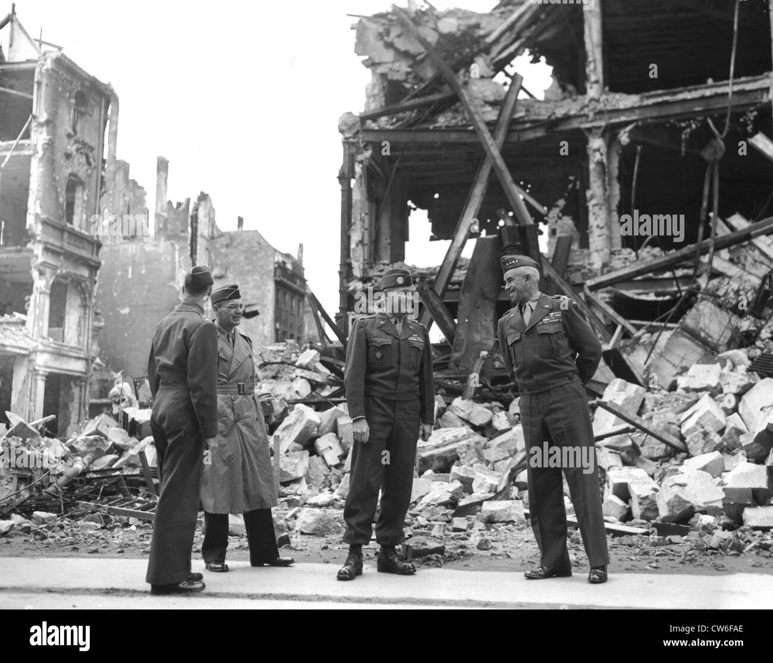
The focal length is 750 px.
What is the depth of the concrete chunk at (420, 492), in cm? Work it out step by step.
Edges: (415, 477), (415, 503)
Real size ≈ 27.9 cm
Size in the image = 503 - 477 = 26 px
Distance from the camera = focal length × real size / size in the image = 750 × 27.9 / 26 = 804.8 cm
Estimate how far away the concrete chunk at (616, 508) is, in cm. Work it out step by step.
Edges: (612, 494), (612, 522)
Real size ≈ 26.6 cm
Size in the image = 522 - 494 = 28 px
Distance from the camera = focal length × real size / size in the image = 750 × 26.6 / 28 = 712.5 cm
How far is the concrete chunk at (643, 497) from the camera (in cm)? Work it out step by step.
Edges: (647, 478), (647, 521)
Real size ≈ 40.6 cm
Size in the image = 521 - 478 = 43 px
Distance from the camera = focal length × real size / size in the image = 750 × 40.6 / 43 = 708.1 cm
